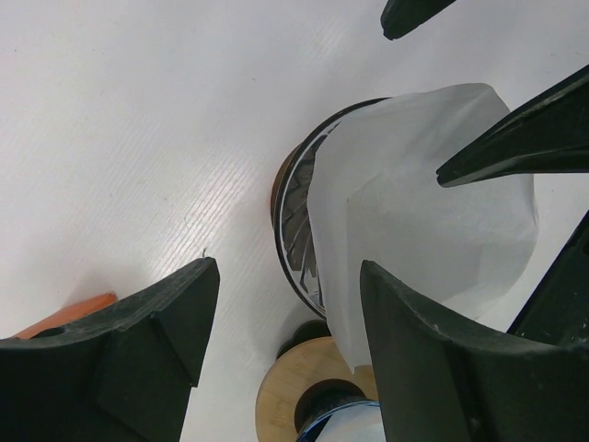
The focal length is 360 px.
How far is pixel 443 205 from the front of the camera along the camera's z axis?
5.69 inches

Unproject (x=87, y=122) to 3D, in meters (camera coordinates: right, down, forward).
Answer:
(-0.195, -0.094, 0.330)

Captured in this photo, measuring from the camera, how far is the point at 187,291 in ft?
0.36

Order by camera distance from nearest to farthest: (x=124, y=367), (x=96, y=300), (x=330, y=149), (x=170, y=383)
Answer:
(x=124, y=367) → (x=170, y=383) → (x=330, y=149) → (x=96, y=300)

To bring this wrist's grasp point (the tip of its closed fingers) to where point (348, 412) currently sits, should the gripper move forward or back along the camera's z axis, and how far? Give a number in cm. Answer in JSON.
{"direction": "forward", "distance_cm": 7.6}

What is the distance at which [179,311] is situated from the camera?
0.10 meters

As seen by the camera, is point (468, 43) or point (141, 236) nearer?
point (141, 236)

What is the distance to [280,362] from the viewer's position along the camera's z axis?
27.9 centimetres

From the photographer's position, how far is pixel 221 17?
1.105 feet

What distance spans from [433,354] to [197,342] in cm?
8.2

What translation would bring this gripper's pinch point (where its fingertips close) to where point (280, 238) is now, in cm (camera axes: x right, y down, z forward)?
(-0.3, -1.0, 0.9)

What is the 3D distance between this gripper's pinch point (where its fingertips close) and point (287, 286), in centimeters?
22.2

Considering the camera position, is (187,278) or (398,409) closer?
(398,409)

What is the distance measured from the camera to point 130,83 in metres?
0.33

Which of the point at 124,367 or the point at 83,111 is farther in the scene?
the point at 83,111

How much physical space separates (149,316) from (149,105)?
0.991 ft

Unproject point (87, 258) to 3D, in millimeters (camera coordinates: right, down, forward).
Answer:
(-201, 32, 340)

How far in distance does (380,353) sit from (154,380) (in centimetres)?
6.3

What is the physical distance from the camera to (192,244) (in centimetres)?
35.1

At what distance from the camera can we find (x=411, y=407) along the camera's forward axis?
7.8cm

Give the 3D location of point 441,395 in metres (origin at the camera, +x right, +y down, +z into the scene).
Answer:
(0.025, 0.030, 0.063)

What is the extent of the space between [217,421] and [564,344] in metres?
0.40

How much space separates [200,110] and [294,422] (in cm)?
28.4

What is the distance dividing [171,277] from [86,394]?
0.186 ft

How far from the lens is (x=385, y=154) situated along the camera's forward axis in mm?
132

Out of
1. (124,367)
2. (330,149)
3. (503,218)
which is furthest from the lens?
(503,218)

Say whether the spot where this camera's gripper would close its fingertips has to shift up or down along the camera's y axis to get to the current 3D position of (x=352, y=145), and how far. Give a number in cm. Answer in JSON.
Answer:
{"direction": "up", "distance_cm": 4.4}
